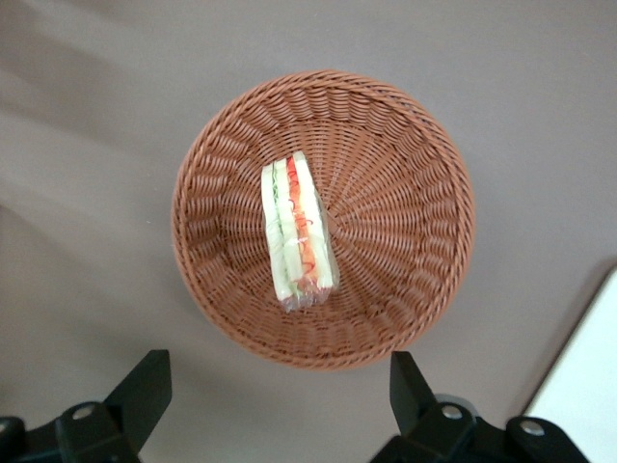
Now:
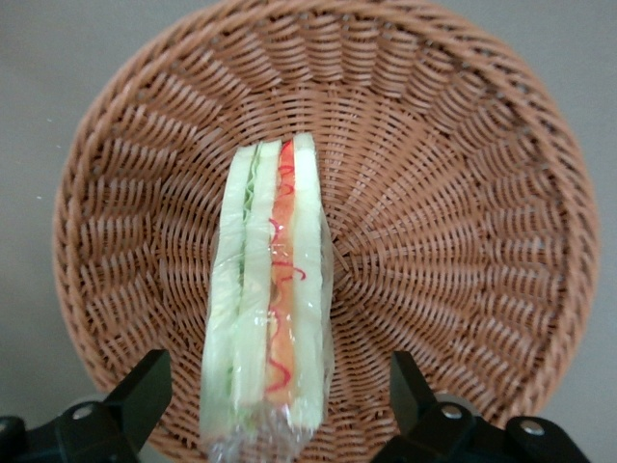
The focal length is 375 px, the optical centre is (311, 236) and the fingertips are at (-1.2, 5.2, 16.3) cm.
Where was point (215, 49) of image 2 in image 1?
[242, 117]
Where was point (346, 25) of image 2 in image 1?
[308, 91]
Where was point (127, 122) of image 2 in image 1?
[202, 165]
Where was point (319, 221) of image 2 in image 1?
[314, 194]
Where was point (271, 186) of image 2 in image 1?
[286, 183]
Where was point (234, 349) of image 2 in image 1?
[285, 259]
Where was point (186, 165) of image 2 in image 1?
[234, 183]
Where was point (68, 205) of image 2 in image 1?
[179, 216]
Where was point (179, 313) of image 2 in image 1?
[245, 273]
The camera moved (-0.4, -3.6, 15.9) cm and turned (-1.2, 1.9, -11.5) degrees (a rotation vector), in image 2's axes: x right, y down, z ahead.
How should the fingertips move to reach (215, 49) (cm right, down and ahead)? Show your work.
In image 1: (242, 117)
Lens distortion: small
With the camera's turn undone = (242, 117) rotated by (1.2, -1.9, 11.5) degrees = (255, 95)
Disparity in y = 95 - 49 = 46 px
Pixels from centre = 95 - 236 = -141 px
Depth = (focal length × move down - pixels from centre × move ahead) / disparity = (375 × (-3.6) - (-141) × 15.9) / 46 = (-1350 - (-2241.9)) / 46 = 891.9 / 46 = 19.4 cm
Right of the camera = (x - centre x) × depth / focal length = (215 - 311) × 19.4 / 375 = -5.0 cm
Down from the camera = (y - centre y) × depth / focal length = (49 - 236) × 19.4 / 375 = -9.7 cm
From the fingertips = (right, down, depth) - fingertips = (-5.0, -9.7, 19.4) - (-1.2, 5.2, 16.3) = (-3.8, -14.9, 3.1) cm
Between the fingers? no
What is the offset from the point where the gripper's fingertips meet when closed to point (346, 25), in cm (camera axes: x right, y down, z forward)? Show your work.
In image 1: (308, 91)
Lens distortion: small
With the camera's turn undone = (308, 91) rotated by (1.2, -1.9, 11.5) degrees = (326, 83)
Disparity in y = 83 - 25 = 58 px
Pixels from centre = 83 - 236 = -153 px
Depth = (focal length × move down - pixels from centre × move ahead) / disparity = (375 × (-3.6) - (-153) × 15.9) / 58 = (-1350 - (-2432.7)) / 58 = 1082.7 / 58 = 18.7 cm
Right of the camera = (x - centre x) × depth / focal length = (346 - 311) × 18.7 / 375 = 1.7 cm
Down from the camera = (y - centre y) × depth / focal length = (25 - 236) × 18.7 / 375 = -10.5 cm
From the fingertips = (right, down, depth) - fingertips = (1.7, -10.5, 18.7) - (-1.2, 5.2, 16.3) = (2.9, -15.7, 2.4) cm
Between the fingers? no
